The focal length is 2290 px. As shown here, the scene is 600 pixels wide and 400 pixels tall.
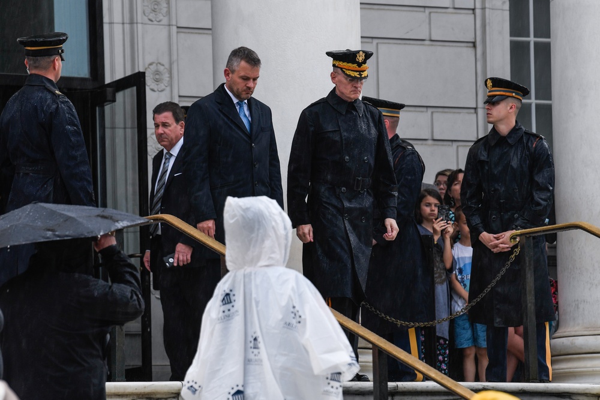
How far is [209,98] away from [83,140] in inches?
49.3

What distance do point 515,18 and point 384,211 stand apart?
9.99 m

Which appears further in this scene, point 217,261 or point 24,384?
point 217,261

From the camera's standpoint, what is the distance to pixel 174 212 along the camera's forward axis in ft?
46.9

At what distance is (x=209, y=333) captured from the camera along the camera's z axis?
841cm

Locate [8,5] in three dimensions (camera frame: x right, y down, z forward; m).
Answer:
(-2.54, -1.69, 19.93)

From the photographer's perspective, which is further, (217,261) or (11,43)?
(11,43)

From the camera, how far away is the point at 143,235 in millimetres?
17267

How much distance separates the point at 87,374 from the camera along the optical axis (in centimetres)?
934

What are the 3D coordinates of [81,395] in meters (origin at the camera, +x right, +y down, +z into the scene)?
(-0.89, 0.79, 9.27)

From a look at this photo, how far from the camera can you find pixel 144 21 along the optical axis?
20.2 metres

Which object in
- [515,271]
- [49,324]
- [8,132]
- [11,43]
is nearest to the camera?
[49,324]

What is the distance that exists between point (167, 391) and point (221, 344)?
386cm

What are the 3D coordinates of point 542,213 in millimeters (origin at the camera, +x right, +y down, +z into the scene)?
(1547, 88, 14613)

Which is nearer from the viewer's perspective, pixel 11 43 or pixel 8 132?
pixel 8 132

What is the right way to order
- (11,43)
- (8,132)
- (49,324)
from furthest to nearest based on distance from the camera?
(11,43) → (8,132) → (49,324)

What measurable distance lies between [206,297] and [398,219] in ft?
7.72

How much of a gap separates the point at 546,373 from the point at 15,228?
579 cm

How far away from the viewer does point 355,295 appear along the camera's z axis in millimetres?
13451

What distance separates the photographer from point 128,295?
369 inches

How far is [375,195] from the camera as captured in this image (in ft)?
46.4

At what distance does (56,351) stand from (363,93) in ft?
42.7

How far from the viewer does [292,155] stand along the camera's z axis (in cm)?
1366
